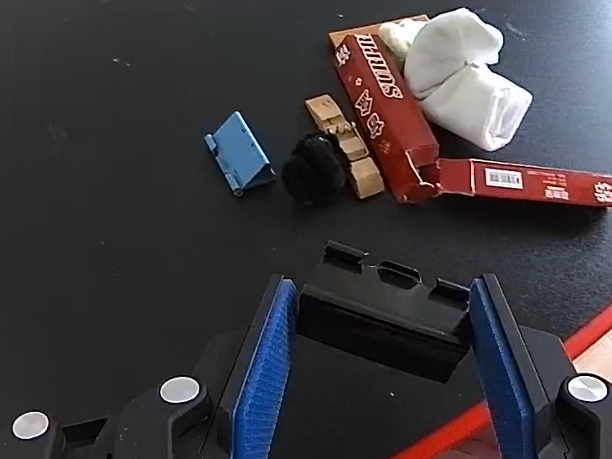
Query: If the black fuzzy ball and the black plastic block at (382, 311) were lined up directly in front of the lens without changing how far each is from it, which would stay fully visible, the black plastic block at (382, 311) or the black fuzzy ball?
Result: the black plastic block
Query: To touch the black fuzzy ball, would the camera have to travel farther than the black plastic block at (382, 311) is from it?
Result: yes
